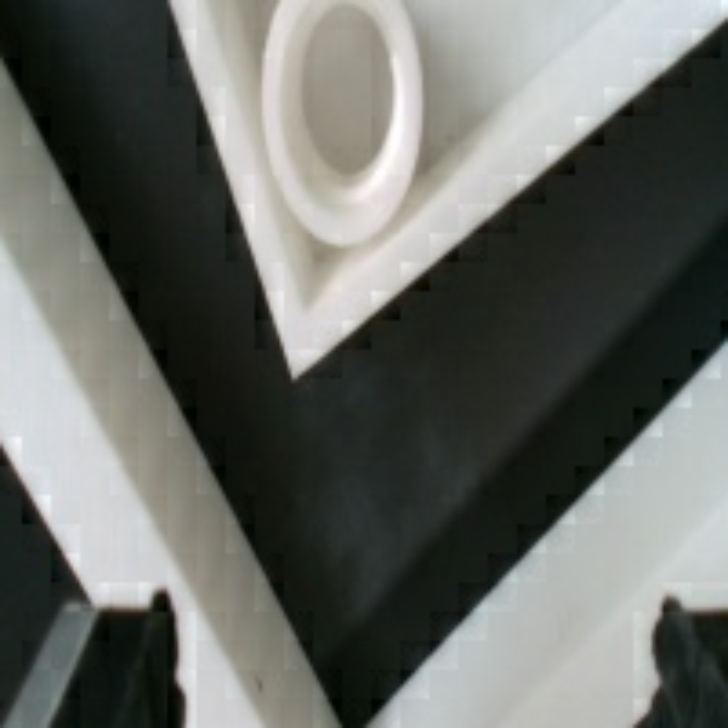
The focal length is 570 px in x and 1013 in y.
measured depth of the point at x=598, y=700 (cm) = 14.7
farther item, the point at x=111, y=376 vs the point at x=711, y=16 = point at x=111, y=376
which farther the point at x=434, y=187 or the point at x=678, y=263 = point at x=678, y=263
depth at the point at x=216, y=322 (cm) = 15.4
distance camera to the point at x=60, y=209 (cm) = 14.1
